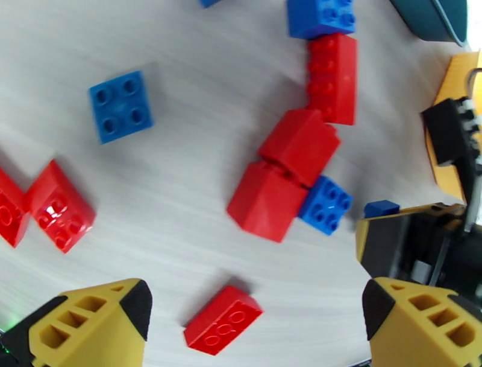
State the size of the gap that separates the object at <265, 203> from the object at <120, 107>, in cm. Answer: 6.7 cm
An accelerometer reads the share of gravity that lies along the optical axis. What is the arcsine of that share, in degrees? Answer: 64 degrees
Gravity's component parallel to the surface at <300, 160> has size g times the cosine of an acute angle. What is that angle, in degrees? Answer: 82 degrees
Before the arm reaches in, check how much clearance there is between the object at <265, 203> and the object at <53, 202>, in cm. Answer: 8.9 cm
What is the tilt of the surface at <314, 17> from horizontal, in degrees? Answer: 89 degrees
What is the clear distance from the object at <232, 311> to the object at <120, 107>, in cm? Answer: 12.7 cm
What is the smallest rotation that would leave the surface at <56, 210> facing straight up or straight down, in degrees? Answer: 8 degrees
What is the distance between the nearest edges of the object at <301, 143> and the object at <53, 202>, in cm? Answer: 11.2 cm
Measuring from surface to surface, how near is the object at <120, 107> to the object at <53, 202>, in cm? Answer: 3.4 cm
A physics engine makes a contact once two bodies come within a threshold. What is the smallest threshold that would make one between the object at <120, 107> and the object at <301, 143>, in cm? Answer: 7.1 cm
